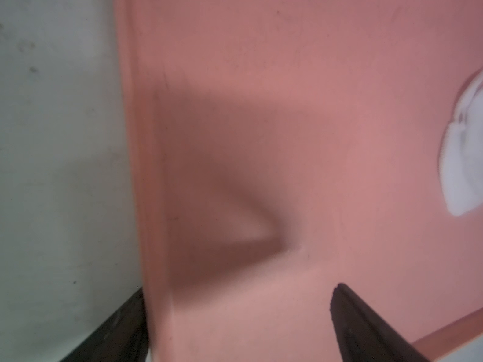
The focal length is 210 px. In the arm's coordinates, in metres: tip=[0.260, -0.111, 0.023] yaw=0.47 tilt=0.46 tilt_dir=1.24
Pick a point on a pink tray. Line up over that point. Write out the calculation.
Pink tray: pixel (288, 100)
Spot straight below the gripper: (237, 275)
Error right in the picture: about 0.027 m
Error up in the picture: about 0.085 m
Picture right, in the arm's axes = (cos(yaw), sin(yaw)) = (cos(0.47), sin(0.47)) = (0.892, 0.453)
Picture up, in the arm's axes = (-sin(yaw), cos(yaw)) = (-0.453, 0.892)
Move = error right * picture right + error up * picture up = 0.027 * (0.892, 0.453) + 0.085 * (-0.453, 0.892) = (-0.014, 0.088) m
Goal = tip + move = (0.260, -0.111) + (-0.014, 0.088) = (0.246, -0.023) m
Length of the move = sqrt((-0.014)^2 + 0.088^2) = 0.089 m
Lined up before the move (within 0.02 m)? 0.089 >= 0.02, so no
